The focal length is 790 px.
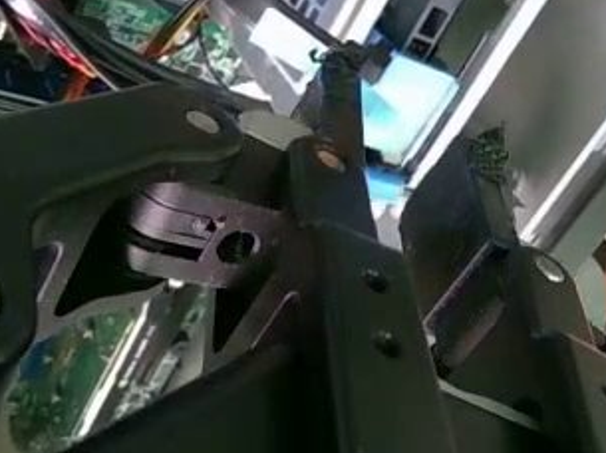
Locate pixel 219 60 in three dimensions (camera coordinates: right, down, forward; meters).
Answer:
(-0.029, -0.059, 0.279)

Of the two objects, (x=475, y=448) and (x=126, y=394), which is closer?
(x=475, y=448)

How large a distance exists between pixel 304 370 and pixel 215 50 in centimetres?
21.0

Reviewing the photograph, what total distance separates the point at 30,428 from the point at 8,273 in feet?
1.111

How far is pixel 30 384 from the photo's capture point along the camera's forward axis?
38.9cm

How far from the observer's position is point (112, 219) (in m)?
0.102

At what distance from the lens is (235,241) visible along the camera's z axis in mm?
110

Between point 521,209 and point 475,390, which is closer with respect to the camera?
point 475,390

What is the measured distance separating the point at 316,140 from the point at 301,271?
0.108ft

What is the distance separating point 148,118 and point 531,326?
0.190 ft

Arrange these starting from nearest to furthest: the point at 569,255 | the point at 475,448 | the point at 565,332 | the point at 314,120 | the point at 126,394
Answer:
the point at 475,448 < the point at 565,332 < the point at 314,120 < the point at 569,255 < the point at 126,394

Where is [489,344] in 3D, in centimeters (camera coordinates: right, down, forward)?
(2.7, 1.7, 11.3)

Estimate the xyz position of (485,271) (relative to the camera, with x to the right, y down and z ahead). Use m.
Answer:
(0.029, 0.007, 0.123)

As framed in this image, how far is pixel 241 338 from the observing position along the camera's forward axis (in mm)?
106

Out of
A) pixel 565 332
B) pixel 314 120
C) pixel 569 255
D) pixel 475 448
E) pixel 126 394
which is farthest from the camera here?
pixel 126 394

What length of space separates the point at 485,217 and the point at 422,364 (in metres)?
0.052

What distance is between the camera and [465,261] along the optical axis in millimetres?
127

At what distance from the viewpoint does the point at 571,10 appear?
0.262 m

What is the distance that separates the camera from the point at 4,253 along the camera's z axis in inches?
2.93

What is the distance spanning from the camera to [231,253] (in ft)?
0.362

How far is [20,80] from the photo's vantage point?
28.1cm

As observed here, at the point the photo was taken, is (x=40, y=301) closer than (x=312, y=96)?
Yes
